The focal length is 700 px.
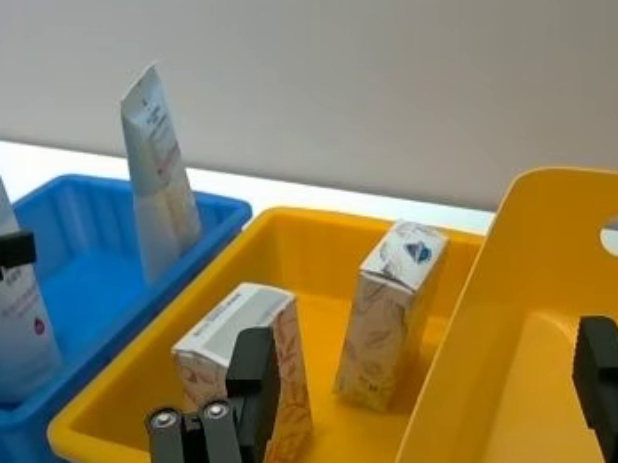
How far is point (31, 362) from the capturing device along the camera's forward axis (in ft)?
1.478

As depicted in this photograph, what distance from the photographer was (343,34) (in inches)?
24.87

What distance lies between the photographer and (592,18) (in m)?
0.524

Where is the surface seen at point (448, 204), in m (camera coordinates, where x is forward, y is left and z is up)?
(0.679, -0.138, 0.026)

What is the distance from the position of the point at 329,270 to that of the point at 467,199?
0.662 ft

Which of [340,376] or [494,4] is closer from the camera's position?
[340,376]

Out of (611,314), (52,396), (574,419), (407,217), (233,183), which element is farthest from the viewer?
(233,183)

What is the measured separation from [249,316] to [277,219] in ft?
0.597

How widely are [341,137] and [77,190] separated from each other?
245 mm

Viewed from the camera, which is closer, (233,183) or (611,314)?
(611,314)

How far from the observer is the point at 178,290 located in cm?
46.1

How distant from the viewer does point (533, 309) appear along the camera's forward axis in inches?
19.70

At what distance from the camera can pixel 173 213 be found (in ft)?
1.574

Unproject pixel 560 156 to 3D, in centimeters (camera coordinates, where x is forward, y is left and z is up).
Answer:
(60.0, -22.3, 6.7)

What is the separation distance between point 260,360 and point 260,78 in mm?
553

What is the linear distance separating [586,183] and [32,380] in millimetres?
376

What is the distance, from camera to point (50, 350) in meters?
0.462

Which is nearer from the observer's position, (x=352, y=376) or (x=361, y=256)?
(x=352, y=376)

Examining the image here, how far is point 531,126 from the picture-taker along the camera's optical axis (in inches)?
23.50

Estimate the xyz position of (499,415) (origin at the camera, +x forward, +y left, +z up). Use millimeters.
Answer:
(421, -119, -116)

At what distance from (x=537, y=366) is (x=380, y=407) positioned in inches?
4.58

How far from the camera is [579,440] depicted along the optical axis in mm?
401

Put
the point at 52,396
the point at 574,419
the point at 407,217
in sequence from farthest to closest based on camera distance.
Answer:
the point at 407,217 > the point at 574,419 > the point at 52,396
